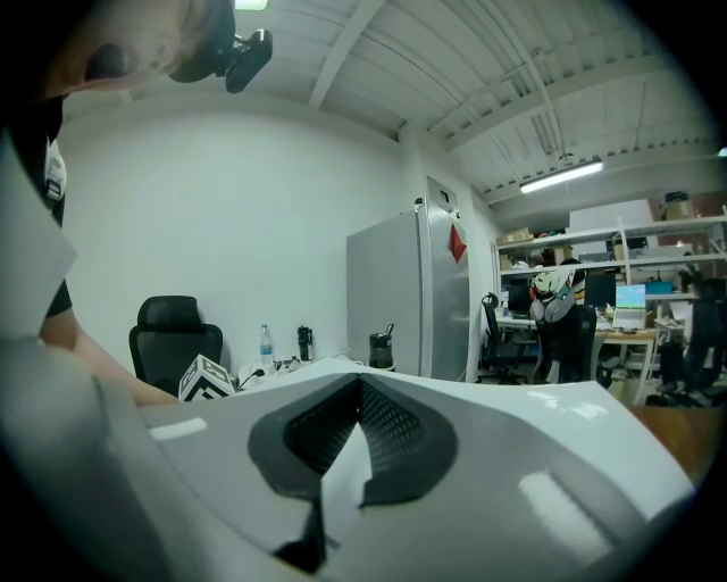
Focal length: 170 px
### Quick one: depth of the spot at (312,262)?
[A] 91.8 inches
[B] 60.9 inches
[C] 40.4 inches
[C] 40.4 inches

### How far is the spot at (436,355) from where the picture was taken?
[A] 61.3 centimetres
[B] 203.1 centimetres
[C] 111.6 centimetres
[A] 61.3 centimetres

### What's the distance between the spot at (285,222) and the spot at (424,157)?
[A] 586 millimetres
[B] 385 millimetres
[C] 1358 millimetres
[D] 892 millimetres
[C] 1358 millimetres

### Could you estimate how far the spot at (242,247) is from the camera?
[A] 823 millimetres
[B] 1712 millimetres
[A] 823 millimetres

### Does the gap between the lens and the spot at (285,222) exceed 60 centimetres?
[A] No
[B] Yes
[B] Yes

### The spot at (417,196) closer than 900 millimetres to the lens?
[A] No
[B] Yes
[A] No

